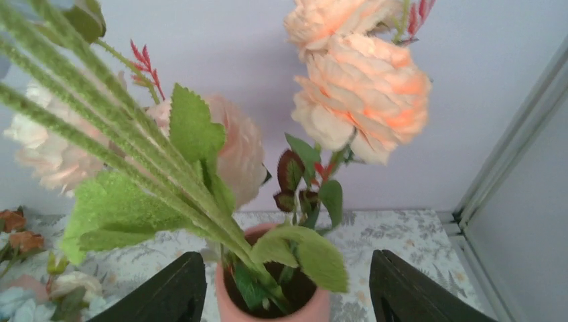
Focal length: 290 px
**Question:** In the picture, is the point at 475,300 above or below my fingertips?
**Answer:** Below

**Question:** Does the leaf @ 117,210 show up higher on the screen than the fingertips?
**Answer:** Yes

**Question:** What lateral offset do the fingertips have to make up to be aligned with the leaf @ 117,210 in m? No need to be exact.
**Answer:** Left by 0.07 meters

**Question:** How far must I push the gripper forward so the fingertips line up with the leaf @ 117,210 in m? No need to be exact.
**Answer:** Around 0.02 meters

